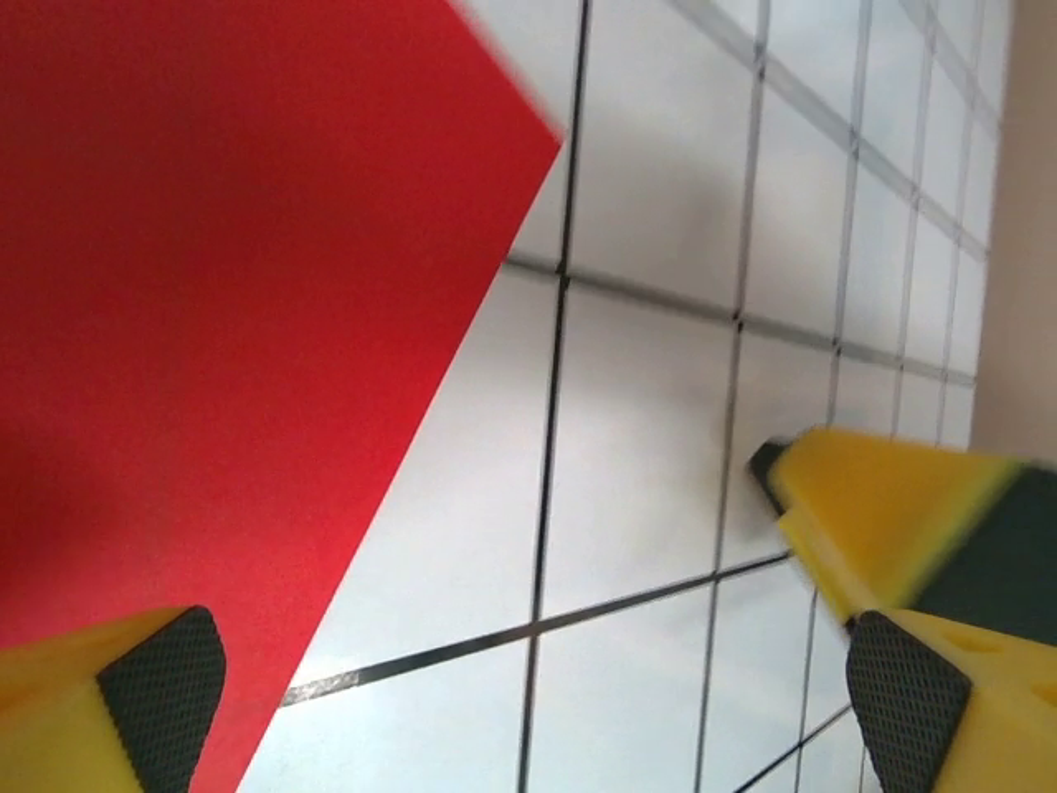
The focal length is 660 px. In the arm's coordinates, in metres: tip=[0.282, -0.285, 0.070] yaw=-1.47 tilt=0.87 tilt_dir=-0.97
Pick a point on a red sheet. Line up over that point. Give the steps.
Red sheet: pixel (266, 199)
Where the gripper would land: (318, 545)
Gap right in the image ≈ -0.009 m
Gap up in the image ≈ 0.070 m
Image right, in the arm's axes = (cos(yaw), sin(yaw)) = (cos(-1.47), sin(-1.47)) = (0.101, -0.995)
Image up, in the arm's axes = (-sin(yaw), cos(yaw)) = (0.995, 0.101)
Move = gap right * image right + gap up * image up = -0.009 * (0.101, -0.995) + 0.070 * (0.995, 0.101) = (0.069, 0.016) m
New position = tip + move = (0.282, -0.285) + (0.069, 0.016) = (0.351, -0.269) m
Distance to move = sqrt(0.069^2 + 0.016^2) = 0.071 m
Lined up before moving (within 0.02 m)? 0.071 >= 0.02, so no
